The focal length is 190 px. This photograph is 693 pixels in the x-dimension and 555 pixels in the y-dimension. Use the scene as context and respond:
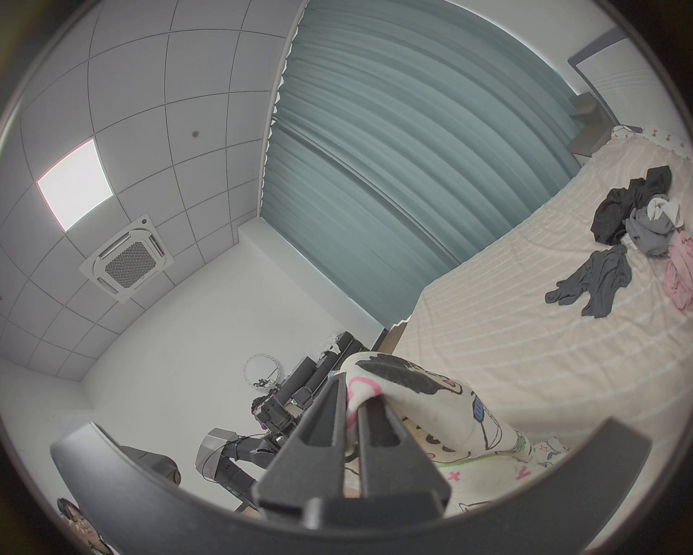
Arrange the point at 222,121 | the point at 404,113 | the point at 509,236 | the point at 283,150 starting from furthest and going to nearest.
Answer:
the point at 283,150 → the point at 222,121 → the point at 404,113 → the point at 509,236

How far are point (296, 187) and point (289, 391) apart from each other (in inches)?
99.33

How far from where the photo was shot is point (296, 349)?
260.1 cm

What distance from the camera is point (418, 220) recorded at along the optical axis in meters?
1.595

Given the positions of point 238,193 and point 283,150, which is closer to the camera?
point 283,150

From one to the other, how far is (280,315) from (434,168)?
2.659m

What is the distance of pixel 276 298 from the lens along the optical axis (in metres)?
2.815

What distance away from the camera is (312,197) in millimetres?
2139

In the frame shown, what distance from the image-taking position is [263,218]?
300.3cm

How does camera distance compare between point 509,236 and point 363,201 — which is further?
point 363,201

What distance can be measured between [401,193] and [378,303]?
1.600 meters

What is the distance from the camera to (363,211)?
187.4 cm

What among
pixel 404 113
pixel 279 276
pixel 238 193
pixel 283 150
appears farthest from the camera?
pixel 279 276

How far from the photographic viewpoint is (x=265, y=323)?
2604mm

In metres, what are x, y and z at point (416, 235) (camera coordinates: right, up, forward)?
(0.671, 0.404, 1.690)

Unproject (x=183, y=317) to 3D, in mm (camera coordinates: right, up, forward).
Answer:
(-2380, -577, 2175)

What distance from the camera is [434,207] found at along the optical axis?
4.746 feet

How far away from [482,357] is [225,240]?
3410 mm

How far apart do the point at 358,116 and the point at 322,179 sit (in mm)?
776

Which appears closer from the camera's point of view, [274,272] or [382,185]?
[382,185]

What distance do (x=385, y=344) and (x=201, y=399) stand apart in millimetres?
2723

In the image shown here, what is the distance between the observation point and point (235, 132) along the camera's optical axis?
4.986ft

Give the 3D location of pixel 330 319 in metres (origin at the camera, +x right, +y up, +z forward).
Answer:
(-0.240, -0.633, 2.762)
